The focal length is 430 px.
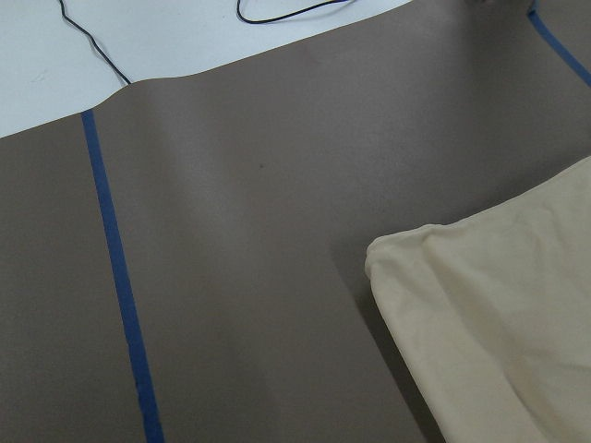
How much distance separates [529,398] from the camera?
0.246 m

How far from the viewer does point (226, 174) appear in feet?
1.086

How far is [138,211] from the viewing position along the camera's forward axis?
0.320 m

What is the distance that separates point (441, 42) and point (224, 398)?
34.0cm

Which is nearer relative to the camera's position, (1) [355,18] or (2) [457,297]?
(2) [457,297]

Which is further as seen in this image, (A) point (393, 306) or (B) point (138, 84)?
(B) point (138, 84)

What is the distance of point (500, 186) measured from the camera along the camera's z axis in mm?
312

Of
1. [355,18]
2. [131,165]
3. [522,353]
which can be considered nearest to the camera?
[522,353]

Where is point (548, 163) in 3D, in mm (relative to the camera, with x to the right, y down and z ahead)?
(188, -45, 318)

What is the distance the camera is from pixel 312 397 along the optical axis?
10.03 inches

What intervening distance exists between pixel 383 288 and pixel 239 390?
111 millimetres

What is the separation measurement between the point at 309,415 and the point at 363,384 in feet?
0.119

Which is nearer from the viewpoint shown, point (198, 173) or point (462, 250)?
point (462, 250)

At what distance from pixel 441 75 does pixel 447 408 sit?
0.863 ft

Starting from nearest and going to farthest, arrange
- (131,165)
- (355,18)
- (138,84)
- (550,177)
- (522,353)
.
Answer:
(522,353) → (550,177) → (131,165) → (138,84) → (355,18)

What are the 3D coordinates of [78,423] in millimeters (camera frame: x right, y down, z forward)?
(-130, 119, 256)

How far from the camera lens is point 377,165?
32.7cm

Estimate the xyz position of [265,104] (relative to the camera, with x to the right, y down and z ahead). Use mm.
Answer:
(-26, -100, 361)

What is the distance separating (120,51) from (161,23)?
6.8 cm

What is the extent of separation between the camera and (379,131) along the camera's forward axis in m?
0.341

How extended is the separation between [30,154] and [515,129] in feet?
1.280

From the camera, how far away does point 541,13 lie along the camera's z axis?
1.283 feet

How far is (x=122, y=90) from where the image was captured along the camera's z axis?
1.236 ft
